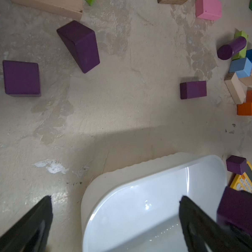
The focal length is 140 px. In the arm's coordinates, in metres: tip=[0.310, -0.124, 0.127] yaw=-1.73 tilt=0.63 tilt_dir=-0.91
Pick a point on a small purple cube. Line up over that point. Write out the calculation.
Small purple cube: at (236, 164)
Spot straight below the gripper: (81, 159)
Offset right in the picture: about 0.362 m
Offset up in the picture: about -0.050 m
Picture right, in the arm's axes = (cos(yaw), sin(yaw)) = (cos(-1.73), sin(-1.73)) = (-0.159, -0.987)
Picture up, in the arm's axes = (-sin(yaw), cos(yaw)) = (0.987, -0.159)
Move = offset right * picture right + offset up * picture up = 0.362 * (-0.159, -0.987) + (-0.050) * (0.987, -0.159) = (-0.107, -0.349) m
Target = tip + move = (0.310, -0.124) + (-0.107, -0.349) = (0.203, -0.473) m
Length of the move = sqrt((-0.107)^2 + (-0.349)^2) = 0.365 m
Lined up before moving (within 0.02 m)? 0.365 >= 0.02, so no
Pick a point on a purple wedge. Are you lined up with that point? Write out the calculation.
Purple wedge: at (81, 46)
Spot straight below the gripper: (81, 159)
Offset right in the picture: about -0.005 m
Offset up in the picture: about 0.131 m
Picture right, in the arm's axes = (cos(yaw), sin(yaw)) = (cos(-1.73), sin(-1.73)) = (-0.159, -0.987)
Picture up, in the arm's axes = (-sin(yaw), cos(yaw)) = (0.987, -0.159)
Move = offset right * picture right + offset up * picture up = -0.005 * (-0.159, -0.987) + 0.131 * (0.987, -0.159) = (0.130, -0.016) m
Target = tip + move = (0.310, -0.124) + (0.130, -0.016) = (0.440, -0.140) m
Length of the move = sqrt(0.130^2 + (-0.016)^2) = 0.131 m
Lined up (within 0.02 m)? 0.131 >= 0.02, so no
